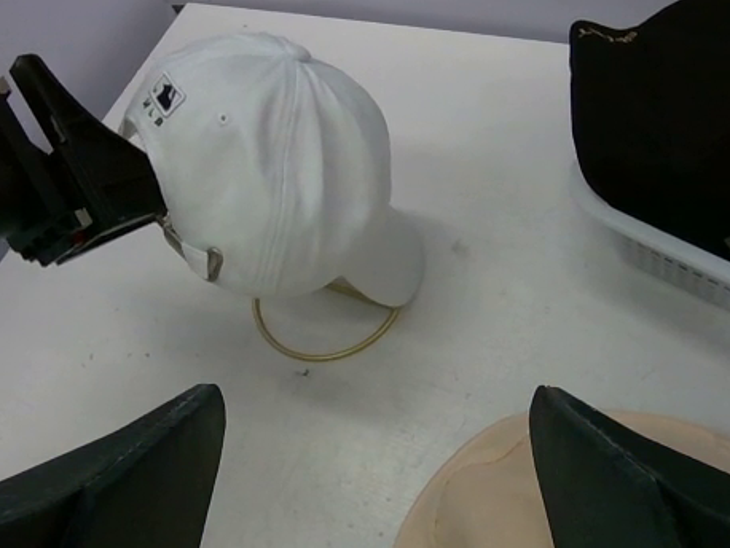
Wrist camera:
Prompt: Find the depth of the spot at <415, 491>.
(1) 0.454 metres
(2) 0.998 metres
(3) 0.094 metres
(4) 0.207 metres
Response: 1

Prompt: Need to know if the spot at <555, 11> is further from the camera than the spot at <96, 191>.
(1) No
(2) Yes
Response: 2

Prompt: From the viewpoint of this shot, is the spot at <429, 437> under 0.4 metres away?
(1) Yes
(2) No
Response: 2

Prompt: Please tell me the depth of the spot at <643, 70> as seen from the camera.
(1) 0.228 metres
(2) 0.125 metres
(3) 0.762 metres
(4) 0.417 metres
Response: 4

